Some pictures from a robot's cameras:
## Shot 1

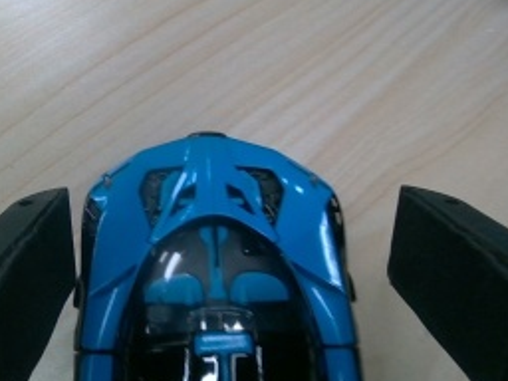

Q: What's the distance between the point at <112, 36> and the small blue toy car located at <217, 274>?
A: As the crow flies, the point at <112, 36> to the small blue toy car located at <217, 274> is 10.9cm.
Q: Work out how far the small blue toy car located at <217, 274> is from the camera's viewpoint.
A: The small blue toy car located at <217, 274> sits 10.3cm from the camera.
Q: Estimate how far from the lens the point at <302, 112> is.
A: Measured from the camera, the point at <302, 112> is 15.7cm away.
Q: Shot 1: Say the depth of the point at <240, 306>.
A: Along the camera's viewing axis, the point at <240, 306> is 9.8cm out.
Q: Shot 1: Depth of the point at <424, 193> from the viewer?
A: From the lens, the point at <424, 193> is about 9.3cm away.
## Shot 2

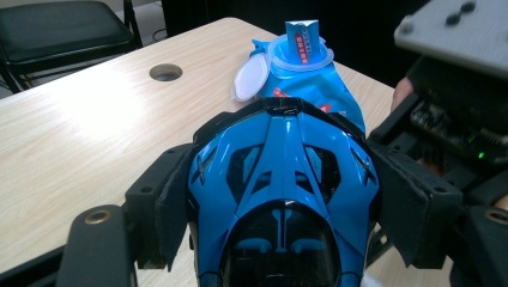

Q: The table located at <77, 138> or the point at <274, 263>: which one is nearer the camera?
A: Of the table located at <77, 138> and the point at <274, 263>, nearest the camera position is the point at <274, 263>.
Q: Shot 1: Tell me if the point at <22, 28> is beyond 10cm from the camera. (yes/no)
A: yes
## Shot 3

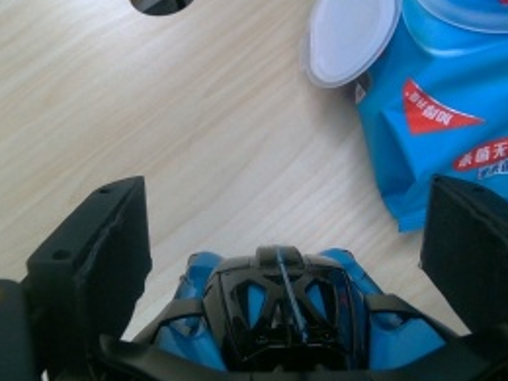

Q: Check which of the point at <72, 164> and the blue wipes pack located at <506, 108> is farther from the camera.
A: In this photo, of the point at <72, 164> and the blue wipes pack located at <506, 108>, the more distant one is the point at <72, 164>.
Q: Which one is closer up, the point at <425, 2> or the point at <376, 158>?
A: Between the point at <425, 2> and the point at <376, 158>, the one closer to the camera is the point at <425, 2>.
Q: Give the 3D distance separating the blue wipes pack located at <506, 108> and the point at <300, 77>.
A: The vector from the blue wipes pack located at <506, 108> to the point at <300, 77> has a length of 12.0cm.
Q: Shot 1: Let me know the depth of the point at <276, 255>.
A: The estimated depth of the point at <276, 255> from the camera is 10.9cm.
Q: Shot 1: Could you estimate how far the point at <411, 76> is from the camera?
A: The camera sees the point at <411, 76> at a depth of 17.1cm.
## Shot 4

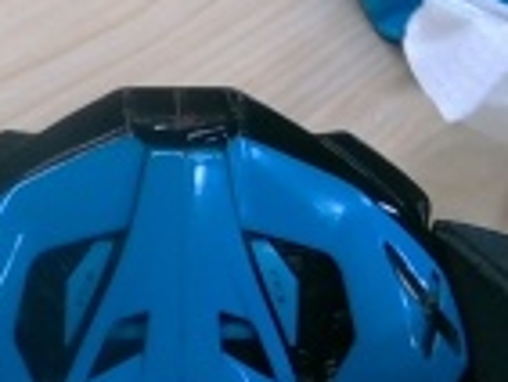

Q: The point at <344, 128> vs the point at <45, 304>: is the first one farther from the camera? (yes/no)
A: yes
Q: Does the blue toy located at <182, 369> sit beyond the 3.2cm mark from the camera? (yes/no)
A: yes
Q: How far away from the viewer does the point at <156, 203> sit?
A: The estimated depth of the point at <156, 203> from the camera is 7.9cm.
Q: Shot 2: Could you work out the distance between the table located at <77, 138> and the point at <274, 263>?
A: The 3D distance between the table located at <77, 138> and the point at <274, 263> comes to 30.7cm.
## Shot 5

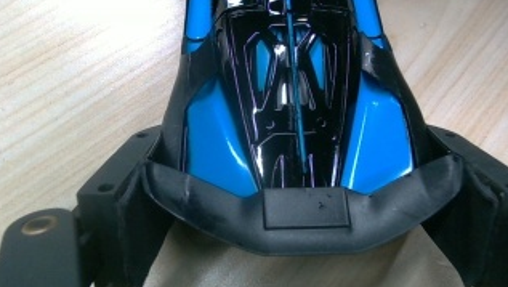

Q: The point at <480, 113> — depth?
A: The point at <480, 113> sits 11.9cm from the camera.
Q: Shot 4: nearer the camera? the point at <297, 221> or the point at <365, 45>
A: In the comparison between the point at <297, 221> and the point at <365, 45>, the closer to the camera is the point at <297, 221>.
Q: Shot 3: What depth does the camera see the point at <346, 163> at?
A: The photo places the point at <346, 163> at a depth of 23.9cm.
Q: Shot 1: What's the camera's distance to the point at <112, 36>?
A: Looking through the camera, the point at <112, 36> is about 16.1cm away.
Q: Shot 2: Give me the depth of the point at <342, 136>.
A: The estimated depth of the point at <342, 136> from the camera is 8.0cm.
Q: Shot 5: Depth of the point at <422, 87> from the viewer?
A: The distance between the lens and the point at <422, 87> is 12.5cm.
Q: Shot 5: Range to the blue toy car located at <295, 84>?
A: The camera sees the blue toy car located at <295, 84> at a depth of 8.5cm.
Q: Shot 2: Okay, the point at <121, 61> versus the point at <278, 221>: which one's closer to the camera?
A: Of the two, the point at <121, 61> and the point at <278, 221>, the one nearest the camera is the point at <278, 221>.
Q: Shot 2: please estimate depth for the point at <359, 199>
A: The point at <359, 199> lies at roughly 7.9cm from the camera.
